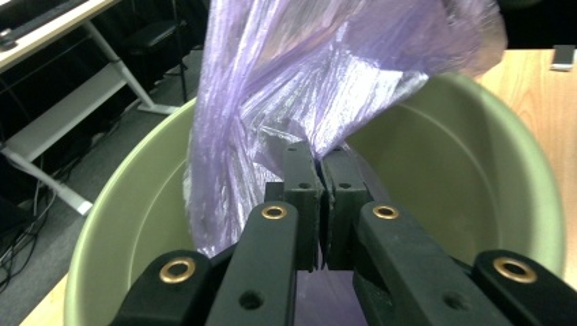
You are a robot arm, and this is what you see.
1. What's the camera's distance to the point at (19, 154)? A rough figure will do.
approximately 147 cm
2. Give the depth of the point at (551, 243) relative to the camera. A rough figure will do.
approximately 9 cm
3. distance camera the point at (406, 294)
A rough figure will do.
approximately 5 cm
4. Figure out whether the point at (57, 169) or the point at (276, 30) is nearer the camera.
the point at (276, 30)
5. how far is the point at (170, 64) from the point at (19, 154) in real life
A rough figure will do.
approximately 107 cm
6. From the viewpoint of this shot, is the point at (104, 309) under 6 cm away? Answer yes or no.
no
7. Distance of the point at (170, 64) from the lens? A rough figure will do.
approximately 214 cm
